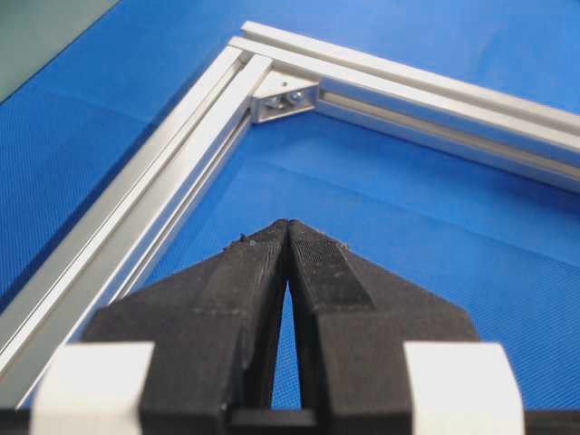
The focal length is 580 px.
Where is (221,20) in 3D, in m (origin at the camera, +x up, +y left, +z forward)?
(0.132, 0.040, 0.395)

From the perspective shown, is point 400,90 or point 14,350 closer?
point 14,350

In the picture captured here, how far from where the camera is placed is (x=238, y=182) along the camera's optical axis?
295 millimetres

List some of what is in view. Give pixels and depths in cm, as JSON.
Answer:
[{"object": "corner bracket", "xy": [285, 99], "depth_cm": 32.0}]

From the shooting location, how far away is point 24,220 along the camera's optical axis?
274mm

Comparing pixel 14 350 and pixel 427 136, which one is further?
pixel 427 136

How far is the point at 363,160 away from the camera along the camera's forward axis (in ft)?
1.017

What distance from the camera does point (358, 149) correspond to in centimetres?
31.5

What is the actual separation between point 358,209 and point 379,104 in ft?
0.215

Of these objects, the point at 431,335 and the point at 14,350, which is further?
the point at 14,350

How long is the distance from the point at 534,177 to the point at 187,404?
0.929ft

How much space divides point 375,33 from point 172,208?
211mm

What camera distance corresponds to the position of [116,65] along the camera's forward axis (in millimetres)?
356

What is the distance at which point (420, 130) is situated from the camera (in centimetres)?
30.9

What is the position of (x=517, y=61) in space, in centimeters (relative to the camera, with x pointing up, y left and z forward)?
(10.1, -15.6, 37.9)

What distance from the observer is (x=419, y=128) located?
310mm

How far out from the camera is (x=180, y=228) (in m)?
0.274

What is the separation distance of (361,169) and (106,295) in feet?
0.483
